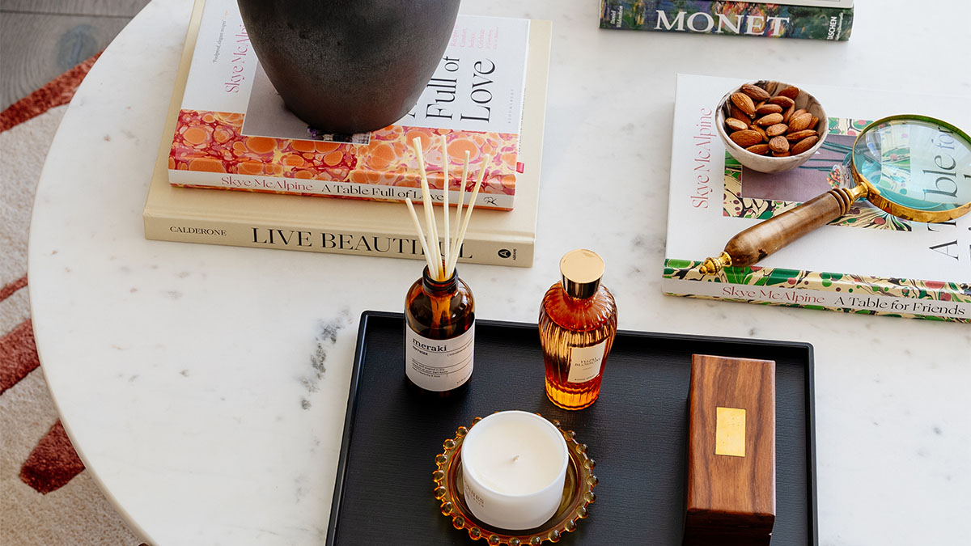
(1) Measure the width of the bowl of almonds located at x=771, y=125 from the image. Answer in a sentence.
Solution: I'd estimate 84 millimeters.
(2) Is the small ceramic bowl located at x=771, y=159 more than 200 millimeters in width? Answer yes or no.
Solution: no
(3) What distance separates the amber beaded dish located at x=504, y=536 from the reed diffuser stick located at x=446, y=201? Answer in a sentence.
Solution: The distance is about 221 millimeters.
(4) Before I do anything, I need to know how wide the amber beaded dish is. Tell me briefly.
Solution: About 106 millimeters.
(5) how wide the white candle in glass jar is? Answer in a sentence.
Solution: I'd put it at 67 millimeters.
(6) Out of the reed diffuser stick located at x=446, y=201 and the small ceramic bowl located at x=771, y=159, which is closer in? Answer in a sentence.
Solution: The reed diffuser stick is closer to the camera.
(7) Nearer to camera: the amber beaded dish, or the bowl of almonds located at x=771, y=125? Tell me briefly.
Solution: Going with the amber beaded dish.
